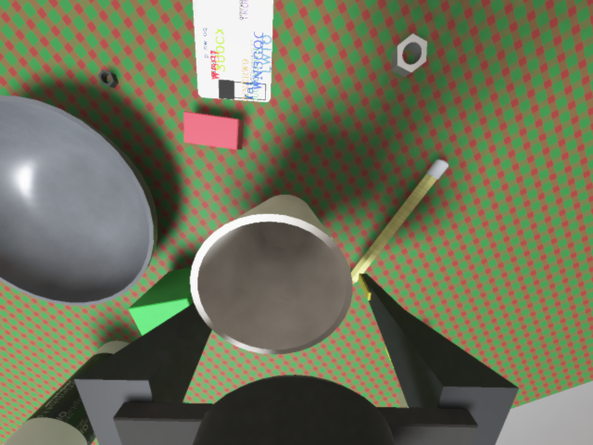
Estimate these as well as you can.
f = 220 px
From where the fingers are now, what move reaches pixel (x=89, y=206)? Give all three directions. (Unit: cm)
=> Shift 17.9cm to the left, 5.3cm up and 2.1cm forward.
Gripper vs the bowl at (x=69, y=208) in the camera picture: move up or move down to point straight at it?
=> The answer is up.
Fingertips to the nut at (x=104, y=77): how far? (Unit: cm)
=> roughly 20.7cm
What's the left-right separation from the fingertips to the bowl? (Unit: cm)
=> Looks like 19.7cm to the left.
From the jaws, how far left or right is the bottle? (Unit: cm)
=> From here, 18.5cm to the left.
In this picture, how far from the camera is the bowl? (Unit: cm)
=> 19.1cm or so.
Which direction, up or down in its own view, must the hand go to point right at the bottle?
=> It has to go down to point at the bottle.
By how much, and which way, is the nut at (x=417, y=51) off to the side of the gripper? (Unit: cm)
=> 8.3cm to the right, more or less.
